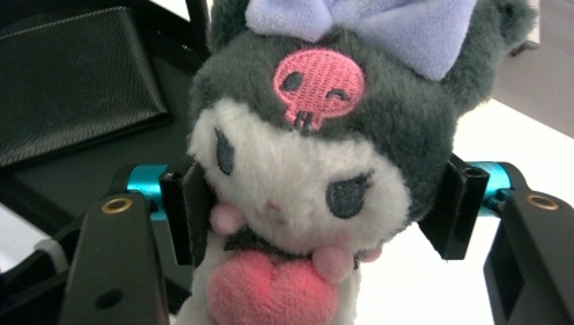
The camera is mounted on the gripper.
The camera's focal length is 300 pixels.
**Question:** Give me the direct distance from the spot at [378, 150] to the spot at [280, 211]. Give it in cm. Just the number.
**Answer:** 3.5

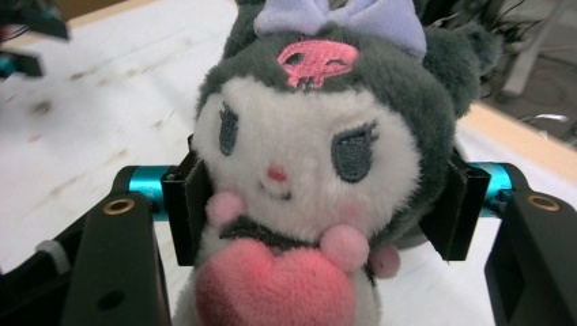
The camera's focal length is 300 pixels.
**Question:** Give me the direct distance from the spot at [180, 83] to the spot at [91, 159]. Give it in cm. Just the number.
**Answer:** 14.3

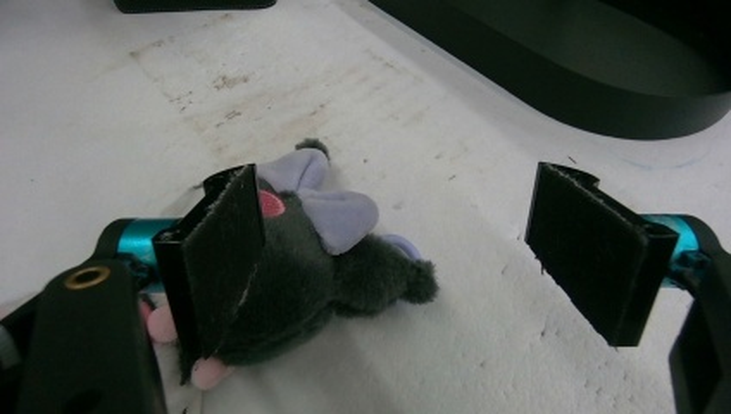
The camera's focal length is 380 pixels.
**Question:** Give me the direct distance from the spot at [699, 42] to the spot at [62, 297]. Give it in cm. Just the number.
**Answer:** 35.0

